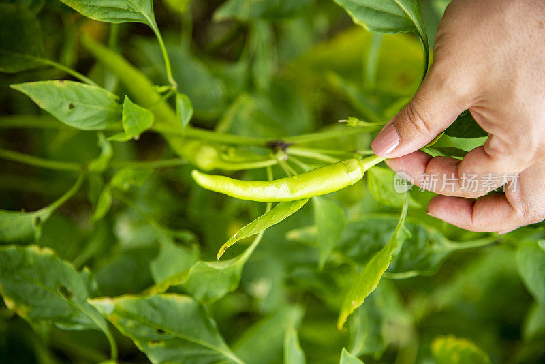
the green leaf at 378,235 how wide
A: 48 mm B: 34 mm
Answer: B
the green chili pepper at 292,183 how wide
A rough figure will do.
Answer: 10 mm
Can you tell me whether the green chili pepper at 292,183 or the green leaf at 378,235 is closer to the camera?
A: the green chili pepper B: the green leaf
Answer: A
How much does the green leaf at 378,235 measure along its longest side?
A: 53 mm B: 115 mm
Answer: B
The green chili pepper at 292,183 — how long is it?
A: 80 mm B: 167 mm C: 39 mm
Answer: A
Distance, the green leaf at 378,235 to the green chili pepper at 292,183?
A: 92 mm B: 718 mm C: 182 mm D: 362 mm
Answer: A
